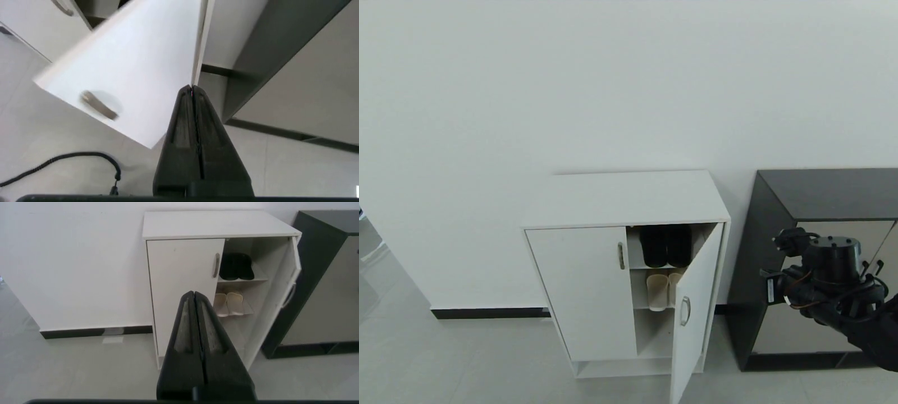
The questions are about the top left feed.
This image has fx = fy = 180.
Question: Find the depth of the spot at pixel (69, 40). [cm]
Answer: 54.2 centimetres from the camera.

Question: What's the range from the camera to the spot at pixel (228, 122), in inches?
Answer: The camera is 40.9 inches from the spot at pixel (228, 122).

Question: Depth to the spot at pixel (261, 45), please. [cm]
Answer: Depth: 63.3 centimetres.

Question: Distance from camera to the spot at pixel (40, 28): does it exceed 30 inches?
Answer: No

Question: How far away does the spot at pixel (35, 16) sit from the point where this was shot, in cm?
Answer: It's about 47.0 centimetres away.

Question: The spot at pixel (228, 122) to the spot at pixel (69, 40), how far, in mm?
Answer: About 842 millimetres.

